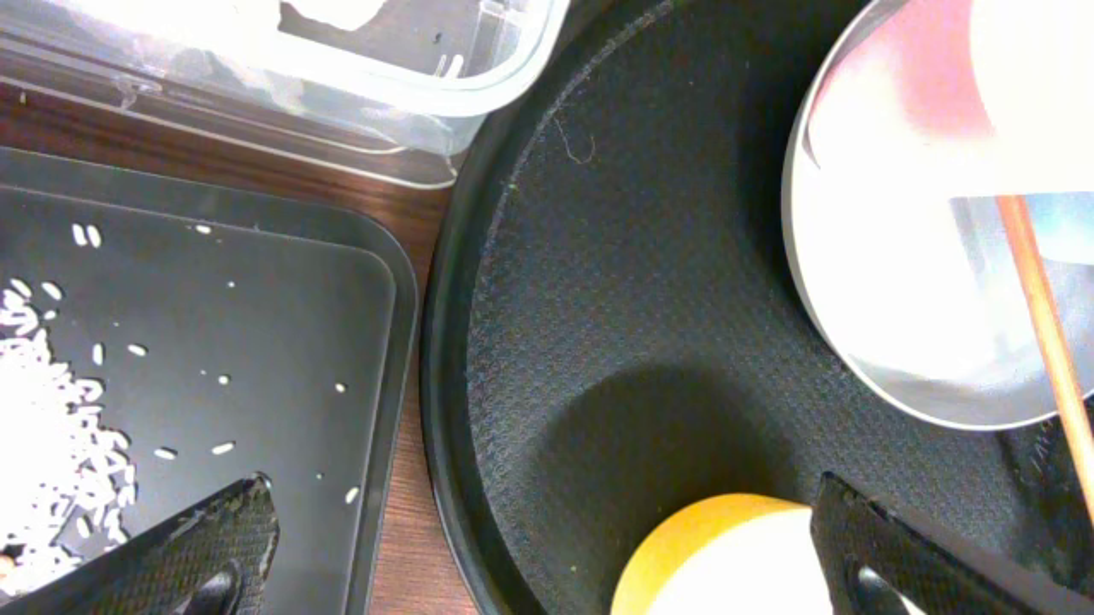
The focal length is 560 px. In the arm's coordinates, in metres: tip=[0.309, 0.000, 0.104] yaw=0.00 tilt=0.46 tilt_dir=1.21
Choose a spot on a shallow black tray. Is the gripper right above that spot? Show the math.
Shallow black tray: pixel (301, 327)
Spot straight below the gripper: (494, 390)
Gap right in the picture ≈ -0.068 m
Gap up in the picture ≈ 0.024 m
Picture right, in the arm's axes = (cos(yaw), sin(yaw)) = (cos(0.00), sin(0.00)) = (1.000, 0.000)
Picture up, in the arm's axes = (-sin(yaw), cos(yaw)) = (0.000, 1.000)
Move = gap right * picture right + gap up * picture up = -0.068 * (1.000, 0.000) + 0.024 * (0.000, 1.000) = (-0.068, 0.024) m
New position = tip + move = (0.309, 0.000) + (-0.068, 0.024) = (0.241, 0.024) m
Distance to move = sqrt((-0.068)^2 + 0.024^2) = 0.072 m
Lined up (within 0.02 m)? 0.072 >= 0.02, so no
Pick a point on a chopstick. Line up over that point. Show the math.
Chopstick: pixel (1016, 228)
Spot straight below the gripper: (494, 390)
Gap right in the picture ≈ 0.196 m
Gap up in the picture ≈ 0.063 m
Picture right, in the arm's axes = (cos(yaw), sin(yaw)) = (cos(0.00), sin(0.00)) = (1.000, 0.000)
Picture up, in the arm's axes = (-sin(yaw), cos(yaw)) = (0.000, 1.000)
Move = gap right * picture right + gap up * picture up = 0.196 * (1.000, 0.000) + 0.063 * (0.000, 1.000) = (0.196, 0.063) m
New position = tip + move = (0.309, 0.000) + (0.196, 0.063) = (0.505, 0.063) m
Distance to move = sqrt(0.196^2 + 0.063^2) = 0.206 m
Lined up before the move (within 0.02 m)? 0.206 >= 0.02, so no
